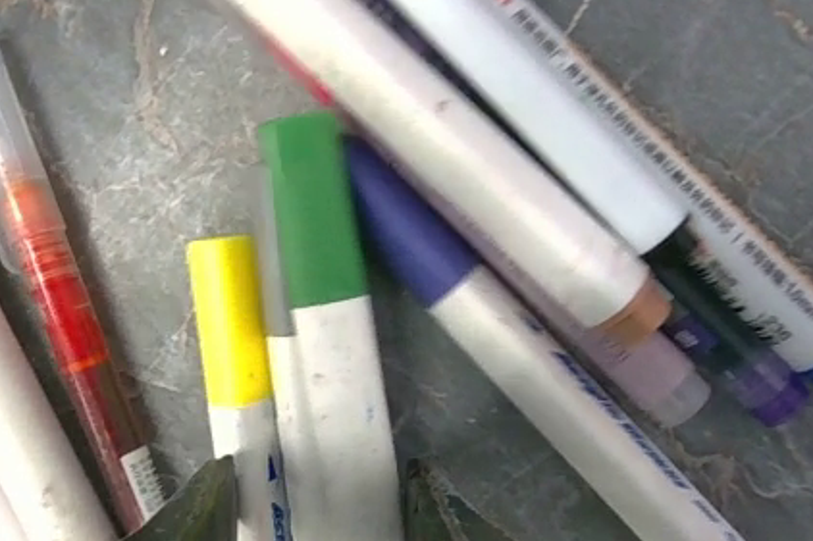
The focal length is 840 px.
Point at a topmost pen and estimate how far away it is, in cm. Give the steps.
Location: (405, 104)
Endpoints: (382, 144), (444, 78)
Apparent size = √((444 - 382)² + (144 - 78)²) = 91 px
Real size ≈ 1.4 cm
Distance from the camera = focal length × real size / apparent size = 840 × 1.4 / 91 = 12.9 cm
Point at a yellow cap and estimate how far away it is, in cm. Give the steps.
Location: (218, 255)
Endpoints: (218, 239), (240, 405)
Apparent size = √((240 - 218)² + (405 - 239)²) = 167 px
Real size ≈ 2.9 cm
Distance from the camera = focal length × real size / apparent size = 840 × 2.9 / 167 = 14.6 cm
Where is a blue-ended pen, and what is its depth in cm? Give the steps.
Location: (445, 278)
Endpoints: (534, 424), (587, 374)
Apparent size = √((587 - 534)² + (424 - 374)²) = 73 px
Real size ≈ 1.2 cm
Distance from the camera = focal length × real size / apparent size = 840 × 1.2 / 73 = 13.8 cm
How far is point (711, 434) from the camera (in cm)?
14.8
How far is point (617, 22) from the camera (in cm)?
13.8
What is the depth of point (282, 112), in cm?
15.0
